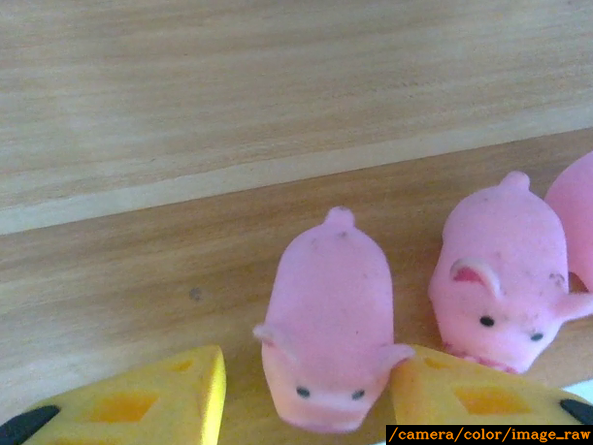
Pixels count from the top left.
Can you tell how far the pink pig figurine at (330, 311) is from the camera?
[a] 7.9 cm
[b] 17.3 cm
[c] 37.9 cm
a
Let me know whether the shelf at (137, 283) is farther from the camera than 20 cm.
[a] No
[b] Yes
a
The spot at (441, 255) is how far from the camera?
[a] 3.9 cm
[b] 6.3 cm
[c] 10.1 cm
c
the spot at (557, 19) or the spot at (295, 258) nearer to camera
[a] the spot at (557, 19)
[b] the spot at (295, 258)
b
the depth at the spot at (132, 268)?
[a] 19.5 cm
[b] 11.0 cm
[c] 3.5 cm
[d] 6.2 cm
b
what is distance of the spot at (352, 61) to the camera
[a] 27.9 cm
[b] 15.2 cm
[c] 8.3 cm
b
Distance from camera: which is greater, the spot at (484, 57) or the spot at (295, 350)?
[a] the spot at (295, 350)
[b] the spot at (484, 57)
b
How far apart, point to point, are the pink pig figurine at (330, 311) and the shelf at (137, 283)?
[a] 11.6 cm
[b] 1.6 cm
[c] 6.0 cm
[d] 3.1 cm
c
